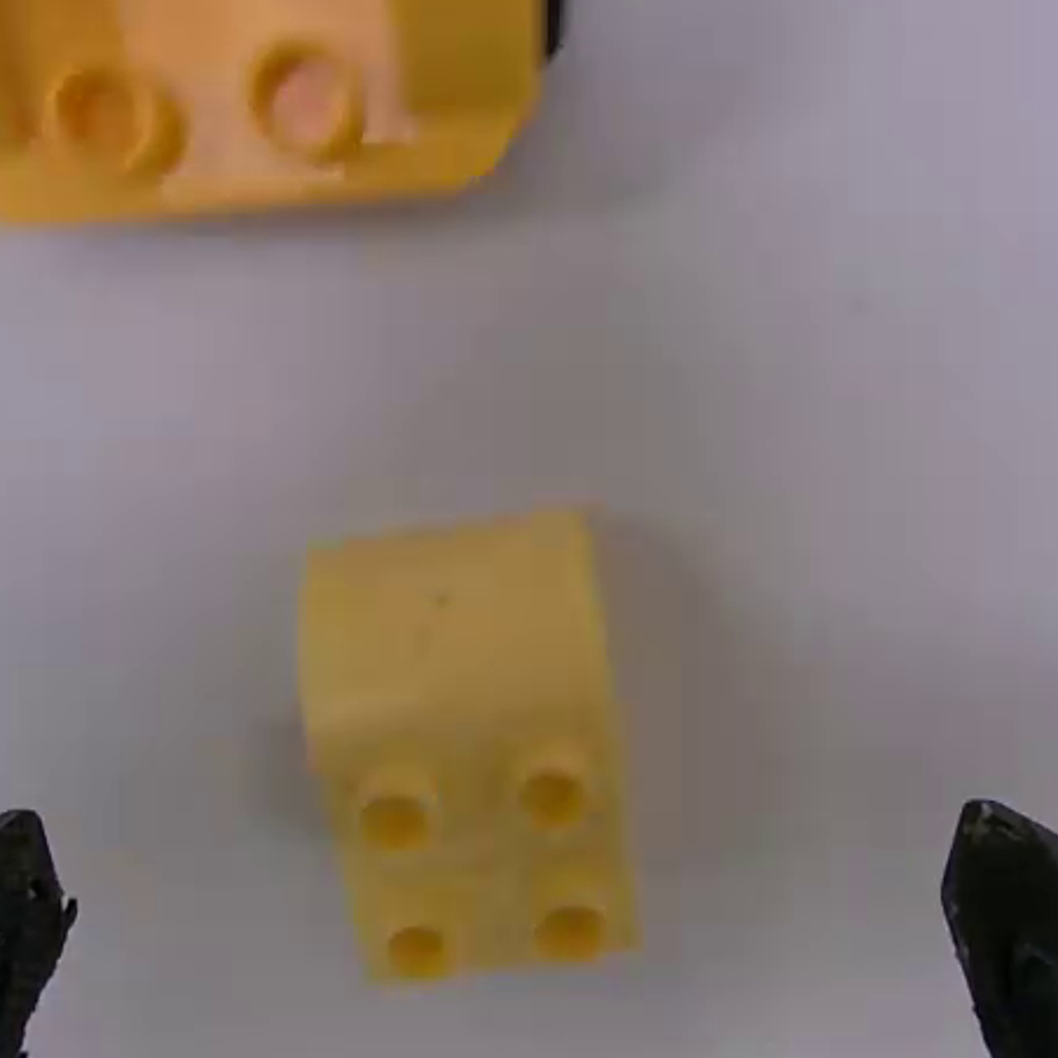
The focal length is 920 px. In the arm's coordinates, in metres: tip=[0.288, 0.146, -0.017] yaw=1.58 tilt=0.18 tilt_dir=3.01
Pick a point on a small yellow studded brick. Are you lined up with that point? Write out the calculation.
Small yellow studded brick: pixel (466, 738)
Going straight down, the gripper lands at: (503, 860)
Offset right in the picture ~ -0.004 m
Offset up in the picture ~ 0.015 m
Picture right, in the arm's axes = (cos(yaw), sin(yaw)) = (cos(1.58), sin(1.58)) = (-0.009, 1.000)
Picture up, in the arm's axes = (-sin(yaw), cos(yaw)) = (-1.000, -0.009)
Move = offset right * picture right + offset up * picture up = -0.004 * (-0.009, 1.000) + 0.015 * (-1.000, -0.009) = (-0.015, -0.004) m
Goal = tip + move = (0.288, 0.146) + (-0.015, -0.004) = (0.273, 0.142) m
Length of the move = sqrt((-0.015)**2 + (-0.004)**2) = 0.016 m
Lined up (within 0.02 m)? 0.016 < 0.02, so yes
